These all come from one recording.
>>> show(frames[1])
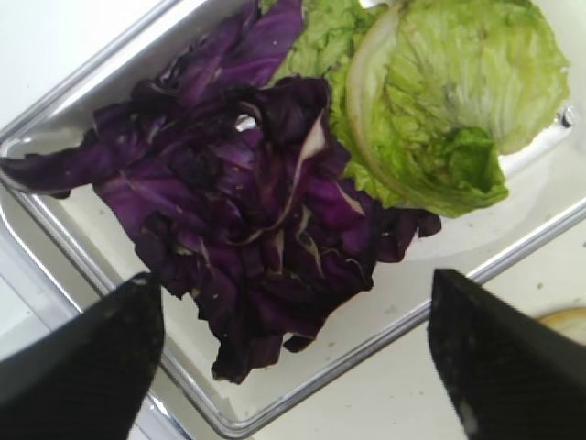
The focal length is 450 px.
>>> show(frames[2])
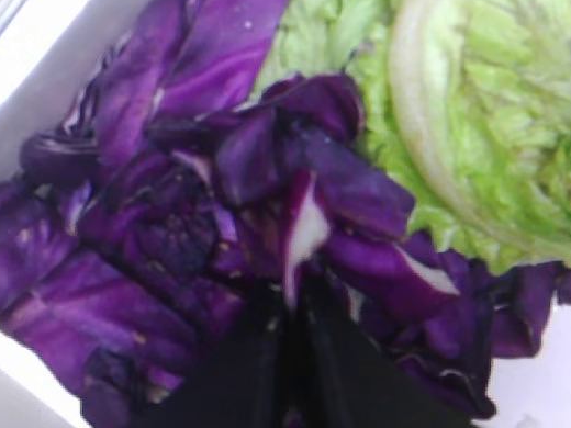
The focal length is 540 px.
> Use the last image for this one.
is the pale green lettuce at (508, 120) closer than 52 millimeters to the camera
No
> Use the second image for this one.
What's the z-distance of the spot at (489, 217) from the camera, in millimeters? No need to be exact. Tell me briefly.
Looks like 112 millimeters.
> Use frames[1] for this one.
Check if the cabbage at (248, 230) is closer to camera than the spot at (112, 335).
No
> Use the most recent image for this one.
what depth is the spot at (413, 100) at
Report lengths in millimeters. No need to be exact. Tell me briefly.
That's 103 millimeters.
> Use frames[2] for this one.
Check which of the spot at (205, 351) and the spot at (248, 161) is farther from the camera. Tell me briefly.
Farther: the spot at (205, 351)
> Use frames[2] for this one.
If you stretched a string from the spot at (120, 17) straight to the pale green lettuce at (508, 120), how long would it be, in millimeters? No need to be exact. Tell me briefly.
My estimate is 85 millimeters.
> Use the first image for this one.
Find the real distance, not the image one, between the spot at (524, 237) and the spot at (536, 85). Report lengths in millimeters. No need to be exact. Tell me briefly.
It's about 68 millimeters.
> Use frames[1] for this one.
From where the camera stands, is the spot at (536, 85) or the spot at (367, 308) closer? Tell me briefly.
The spot at (536, 85), by the look of it.
